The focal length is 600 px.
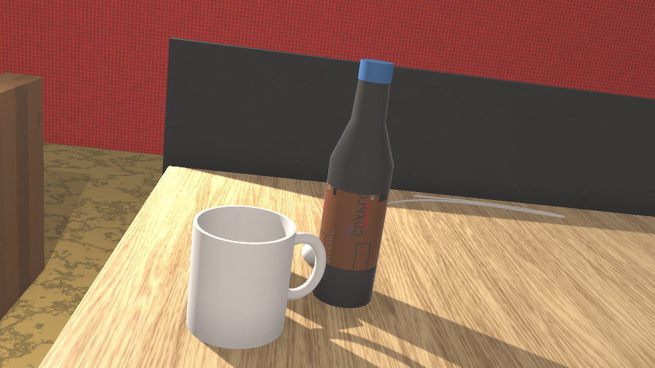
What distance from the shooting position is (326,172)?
96.5 cm

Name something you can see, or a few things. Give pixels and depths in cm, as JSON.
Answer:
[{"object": "bottle", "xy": [357, 193], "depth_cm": 54.2}, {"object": "mug", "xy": [244, 274], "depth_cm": 46.9}]

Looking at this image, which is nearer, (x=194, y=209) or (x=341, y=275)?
(x=341, y=275)

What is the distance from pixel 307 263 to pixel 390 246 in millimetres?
128

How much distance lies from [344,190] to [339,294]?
10.3 cm

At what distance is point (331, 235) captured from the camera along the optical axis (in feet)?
1.84

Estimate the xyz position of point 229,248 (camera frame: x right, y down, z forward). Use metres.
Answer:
(-0.075, 0.050, 0.462)

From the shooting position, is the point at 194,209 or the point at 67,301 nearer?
the point at 194,209

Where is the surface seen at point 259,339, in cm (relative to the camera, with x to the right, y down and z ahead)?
(-5.6, 12.7, 49.3)

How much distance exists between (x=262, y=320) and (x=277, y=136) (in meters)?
0.49

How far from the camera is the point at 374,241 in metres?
0.56

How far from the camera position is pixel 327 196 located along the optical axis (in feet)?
1.85

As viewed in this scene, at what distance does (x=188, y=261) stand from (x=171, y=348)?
6.27 inches

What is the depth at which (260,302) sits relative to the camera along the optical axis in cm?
48.2

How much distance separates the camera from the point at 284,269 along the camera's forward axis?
19.33 inches

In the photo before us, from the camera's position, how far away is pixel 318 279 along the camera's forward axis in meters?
0.54

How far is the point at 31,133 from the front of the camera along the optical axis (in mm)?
2052

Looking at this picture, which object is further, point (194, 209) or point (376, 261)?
point (194, 209)
